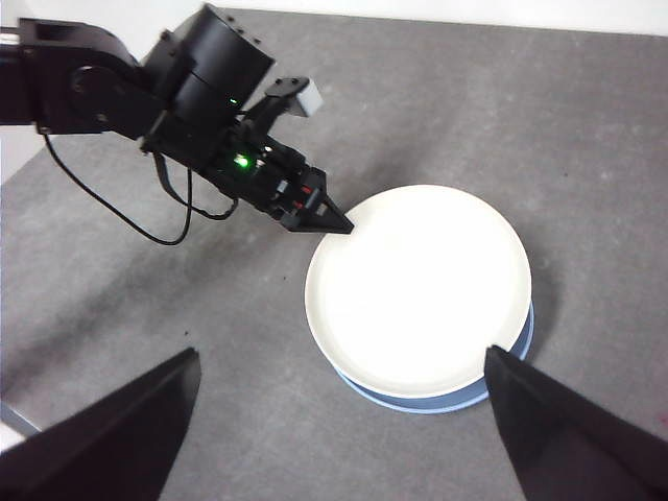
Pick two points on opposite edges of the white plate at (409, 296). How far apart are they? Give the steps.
Actual size ≈ 20.0 cm
Opposite edges: (339, 369), (497, 212)
Size in the image = sqrt((497 - 339)^2 + (369 - 212)^2) = 223 px
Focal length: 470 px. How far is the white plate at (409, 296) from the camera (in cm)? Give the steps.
Depth = focal length * actual size / size in the image = 470 * 20.0 / 223 = 42.2 cm
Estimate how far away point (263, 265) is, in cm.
54.5
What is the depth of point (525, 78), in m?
0.647
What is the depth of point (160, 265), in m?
0.582
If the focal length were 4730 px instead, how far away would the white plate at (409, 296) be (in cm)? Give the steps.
Depth = focal length * actual size / size in the image = 4730 * 20.0 / 223 = 424.2 cm
